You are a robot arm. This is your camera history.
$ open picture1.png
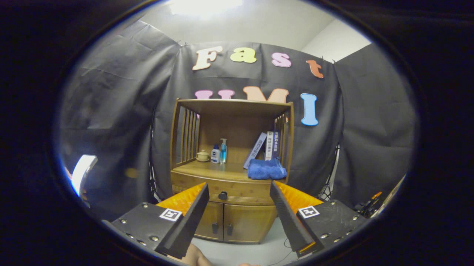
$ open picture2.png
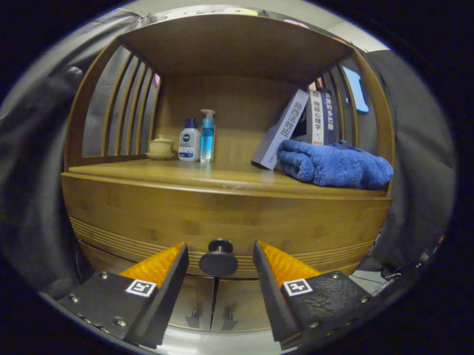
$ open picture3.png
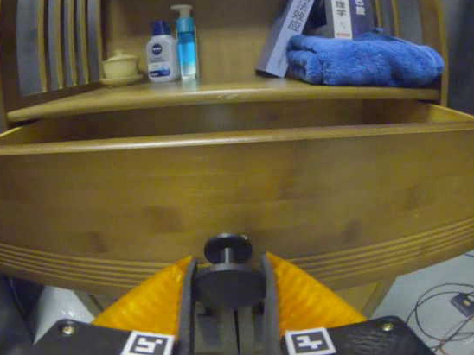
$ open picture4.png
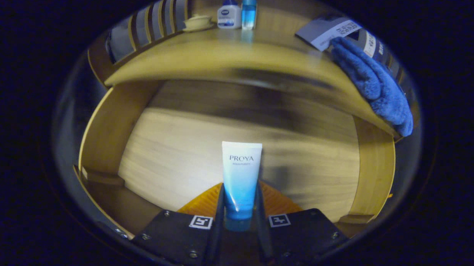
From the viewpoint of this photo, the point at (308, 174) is 6.3 in away.
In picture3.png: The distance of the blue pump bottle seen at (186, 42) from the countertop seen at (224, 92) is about 12.4 in.
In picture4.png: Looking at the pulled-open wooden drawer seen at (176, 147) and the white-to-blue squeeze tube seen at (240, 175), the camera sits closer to the white-to-blue squeeze tube.
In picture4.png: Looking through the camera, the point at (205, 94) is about 8.7 in away.
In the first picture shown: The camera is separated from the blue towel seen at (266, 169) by 19.5 in.
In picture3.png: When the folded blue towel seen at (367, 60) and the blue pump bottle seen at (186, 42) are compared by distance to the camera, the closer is the folded blue towel.
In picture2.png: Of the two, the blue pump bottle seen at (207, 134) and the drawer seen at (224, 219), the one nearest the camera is the drawer.
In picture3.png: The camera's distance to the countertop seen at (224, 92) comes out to 10.3 in.
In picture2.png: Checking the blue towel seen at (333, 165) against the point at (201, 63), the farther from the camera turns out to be the point at (201, 63).
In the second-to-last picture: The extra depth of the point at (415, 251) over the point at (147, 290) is 2.6 in.
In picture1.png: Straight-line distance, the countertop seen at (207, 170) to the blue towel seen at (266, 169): 11.9 in.
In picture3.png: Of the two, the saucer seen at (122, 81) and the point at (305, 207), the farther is the saucer seen at (122, 81).
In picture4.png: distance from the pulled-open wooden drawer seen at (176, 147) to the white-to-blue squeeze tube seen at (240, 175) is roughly 4.6 in
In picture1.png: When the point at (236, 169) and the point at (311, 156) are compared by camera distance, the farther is the point at (311, 156).
